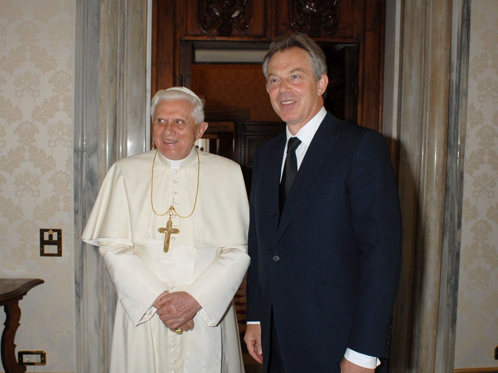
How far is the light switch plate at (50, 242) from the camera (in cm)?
291.6
